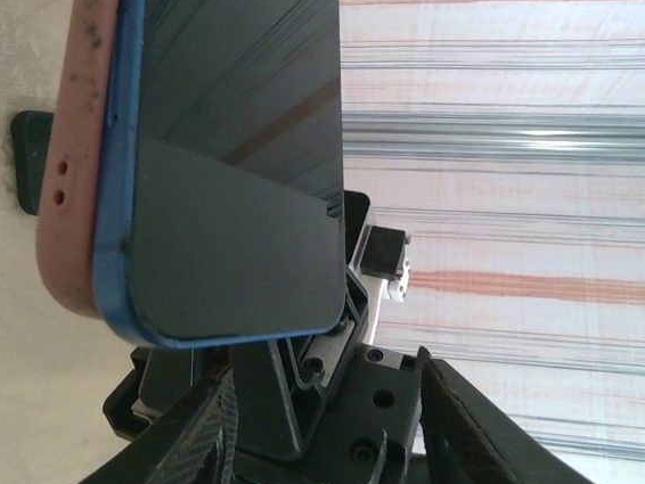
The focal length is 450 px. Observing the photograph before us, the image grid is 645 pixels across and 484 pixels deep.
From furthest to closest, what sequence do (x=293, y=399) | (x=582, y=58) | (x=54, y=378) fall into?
(x=582, y=58) → (x=54, y=378) → (x=293, y=399)

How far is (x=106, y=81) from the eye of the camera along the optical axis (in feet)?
0.213

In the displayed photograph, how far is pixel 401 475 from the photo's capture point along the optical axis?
0.129 meters

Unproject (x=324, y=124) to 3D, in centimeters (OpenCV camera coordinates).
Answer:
(0.0, -3.2, 12.1)

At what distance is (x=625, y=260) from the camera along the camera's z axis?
691 mm

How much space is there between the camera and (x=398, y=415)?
0.135m

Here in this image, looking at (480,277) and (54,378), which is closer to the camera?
(54,378)

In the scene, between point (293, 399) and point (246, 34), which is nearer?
point (246, 34)

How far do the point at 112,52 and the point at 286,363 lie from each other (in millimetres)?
81

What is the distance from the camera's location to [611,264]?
27.27 inches

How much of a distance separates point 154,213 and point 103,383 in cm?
41.3

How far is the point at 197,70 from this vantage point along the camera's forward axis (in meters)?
0.077

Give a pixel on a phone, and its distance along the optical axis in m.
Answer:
[235, 131], 0.087 m

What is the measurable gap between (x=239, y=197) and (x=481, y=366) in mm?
675

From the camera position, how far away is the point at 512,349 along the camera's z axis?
0.679 metres

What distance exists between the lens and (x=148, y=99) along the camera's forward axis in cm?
6.7

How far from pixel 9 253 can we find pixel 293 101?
28.8 cm

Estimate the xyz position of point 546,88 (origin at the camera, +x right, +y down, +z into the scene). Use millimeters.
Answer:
(331, -227, 646)
